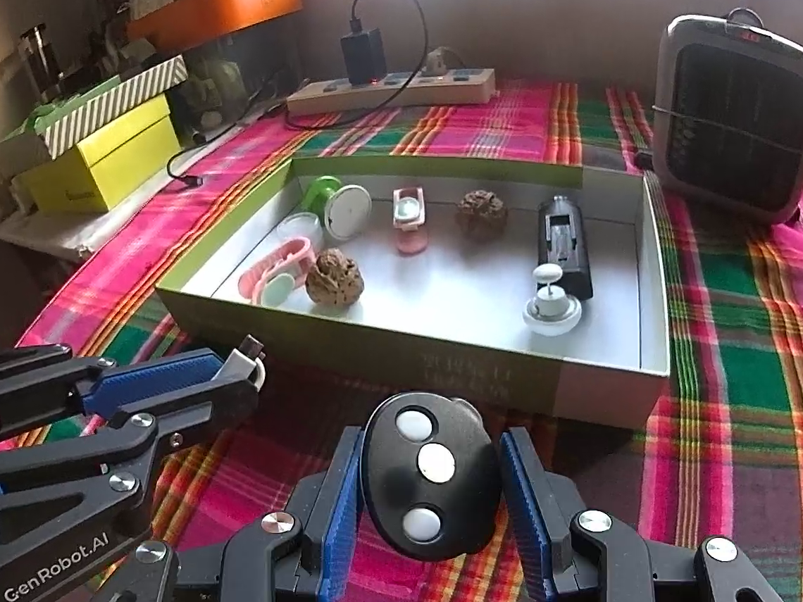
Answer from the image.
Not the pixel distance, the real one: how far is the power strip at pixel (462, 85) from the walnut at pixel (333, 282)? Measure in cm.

Somewhere around 33.5 cm.

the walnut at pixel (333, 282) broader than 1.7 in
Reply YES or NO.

NO.

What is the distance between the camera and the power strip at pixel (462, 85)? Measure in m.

That's 0.416 m.

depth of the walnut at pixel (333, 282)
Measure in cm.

The walnut at pixel (333, 282) sits about 19.9 cm away.

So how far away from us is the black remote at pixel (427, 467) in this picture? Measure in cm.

10.8 cm, roughly.

